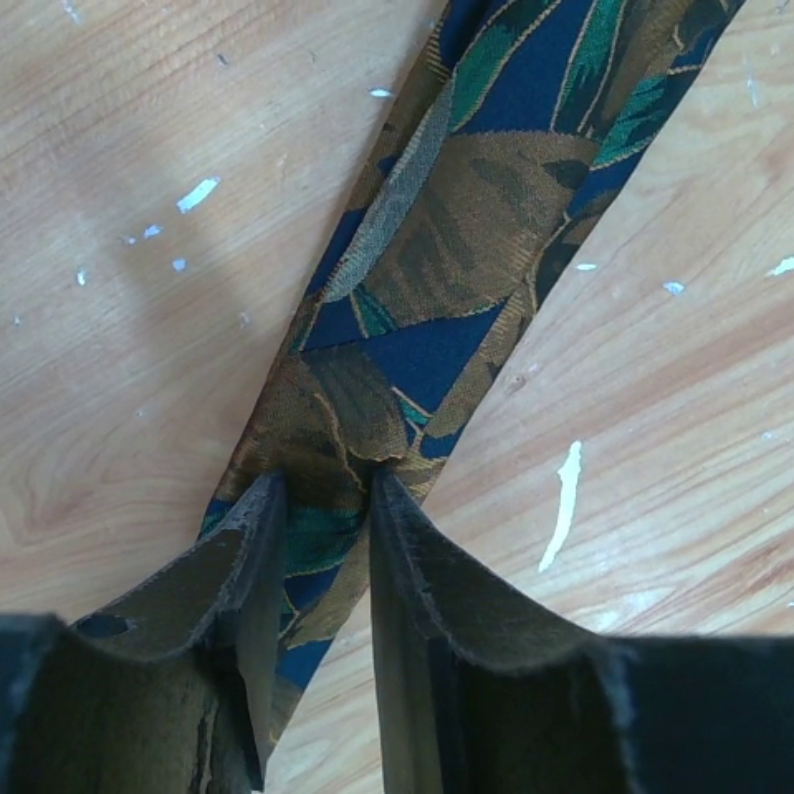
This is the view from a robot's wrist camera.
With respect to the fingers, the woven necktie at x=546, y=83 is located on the right.
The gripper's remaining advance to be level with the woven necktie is 1.7 inches.
